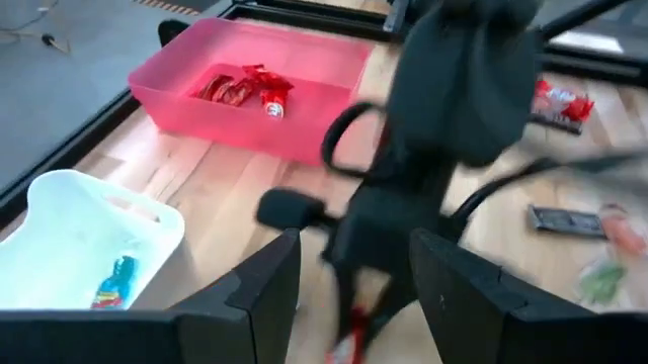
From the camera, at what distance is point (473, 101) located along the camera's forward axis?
0.457ft

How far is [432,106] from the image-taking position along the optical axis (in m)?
0.14

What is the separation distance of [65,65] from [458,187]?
8.183ft

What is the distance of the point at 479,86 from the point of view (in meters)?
0.14

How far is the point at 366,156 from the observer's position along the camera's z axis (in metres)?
0.40

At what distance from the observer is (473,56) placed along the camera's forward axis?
137mm

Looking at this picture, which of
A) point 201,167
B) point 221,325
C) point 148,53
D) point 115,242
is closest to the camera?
point 221,325

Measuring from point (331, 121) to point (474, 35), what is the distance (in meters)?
0.31

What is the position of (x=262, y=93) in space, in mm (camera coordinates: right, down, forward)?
(-88, -125, 447)

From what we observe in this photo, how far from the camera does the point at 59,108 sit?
172.4 centimetres

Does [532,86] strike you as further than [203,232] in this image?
No

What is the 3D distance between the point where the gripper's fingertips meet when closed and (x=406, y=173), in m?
0.08

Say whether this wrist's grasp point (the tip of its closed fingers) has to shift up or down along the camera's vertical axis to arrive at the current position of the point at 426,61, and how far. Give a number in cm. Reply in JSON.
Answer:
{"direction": "up", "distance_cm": 7.3}

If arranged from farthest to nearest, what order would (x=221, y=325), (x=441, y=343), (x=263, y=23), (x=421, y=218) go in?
1. (x=263, y=23)
2. (x=421, y=218)
3. (x=441, y=343)
4. (x=221, y=325)

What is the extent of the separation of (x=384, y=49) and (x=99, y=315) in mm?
606

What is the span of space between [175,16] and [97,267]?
2.72 meters

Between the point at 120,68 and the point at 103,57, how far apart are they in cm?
19.8

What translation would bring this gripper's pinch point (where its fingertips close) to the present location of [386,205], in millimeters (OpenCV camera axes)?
(20, -8, 60)

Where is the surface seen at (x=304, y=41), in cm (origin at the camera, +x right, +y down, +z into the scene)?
(-3.2, -20.0, 45.6)

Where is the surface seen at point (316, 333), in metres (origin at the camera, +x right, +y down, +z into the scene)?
(-0.009, 0.120, 0.265)

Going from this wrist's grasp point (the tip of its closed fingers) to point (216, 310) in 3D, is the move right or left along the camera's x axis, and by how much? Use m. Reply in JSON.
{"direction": "left", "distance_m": 0.029}

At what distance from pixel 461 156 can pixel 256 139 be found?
0.877 ft

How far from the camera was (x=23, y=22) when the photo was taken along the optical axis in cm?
228.2

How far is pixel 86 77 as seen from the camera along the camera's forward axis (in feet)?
6.28

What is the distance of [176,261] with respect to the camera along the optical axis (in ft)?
0.74

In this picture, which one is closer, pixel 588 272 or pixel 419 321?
pixel 419 321

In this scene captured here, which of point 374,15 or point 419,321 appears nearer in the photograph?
point 419,321
